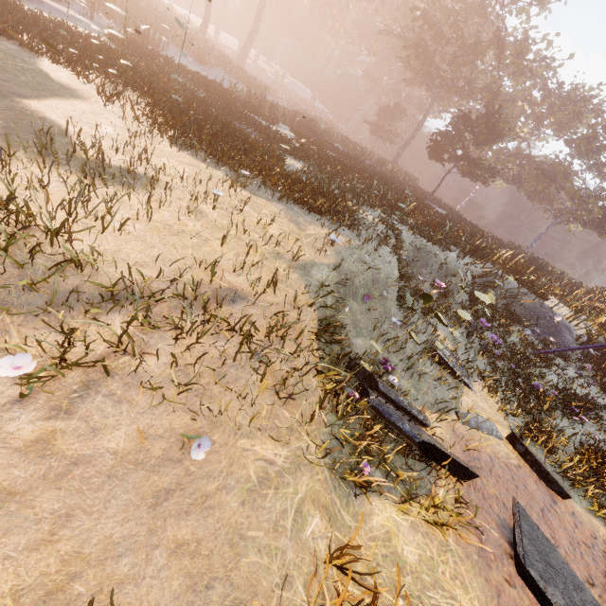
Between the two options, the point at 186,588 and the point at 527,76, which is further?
the point at 527,76

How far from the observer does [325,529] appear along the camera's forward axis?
9.48 ft

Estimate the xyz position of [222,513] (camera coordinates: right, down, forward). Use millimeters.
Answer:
(-671, 1746, 2512)

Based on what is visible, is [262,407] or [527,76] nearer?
[262,407]

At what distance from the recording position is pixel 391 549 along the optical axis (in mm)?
3254

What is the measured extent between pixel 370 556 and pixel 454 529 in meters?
1.23

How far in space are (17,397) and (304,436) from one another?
260 cm

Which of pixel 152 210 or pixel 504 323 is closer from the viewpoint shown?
pixel 152 210

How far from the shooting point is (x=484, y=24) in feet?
116

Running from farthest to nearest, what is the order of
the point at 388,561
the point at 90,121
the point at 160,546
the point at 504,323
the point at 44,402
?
1. the point at 504,323
2. the point at 90,121
3. the point at 388,561
4. the point at 44,402
5. the point at 160,546

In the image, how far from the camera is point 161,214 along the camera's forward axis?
4.71 metres

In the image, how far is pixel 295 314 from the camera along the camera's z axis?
14.0ft

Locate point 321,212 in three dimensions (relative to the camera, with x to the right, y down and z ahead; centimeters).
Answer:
(48, -236, 791)

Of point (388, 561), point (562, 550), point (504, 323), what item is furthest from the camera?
point (504, 323)

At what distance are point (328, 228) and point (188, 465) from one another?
19.4ft

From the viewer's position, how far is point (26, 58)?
6.82 meters

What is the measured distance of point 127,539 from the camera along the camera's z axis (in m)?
2.21

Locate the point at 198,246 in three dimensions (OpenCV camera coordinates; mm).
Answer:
(-1526, -821, 4418)

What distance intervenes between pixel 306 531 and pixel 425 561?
5.41ft

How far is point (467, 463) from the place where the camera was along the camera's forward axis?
4836mm

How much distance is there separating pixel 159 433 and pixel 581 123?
56127mm

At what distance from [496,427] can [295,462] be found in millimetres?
4914

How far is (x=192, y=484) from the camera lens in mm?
2615
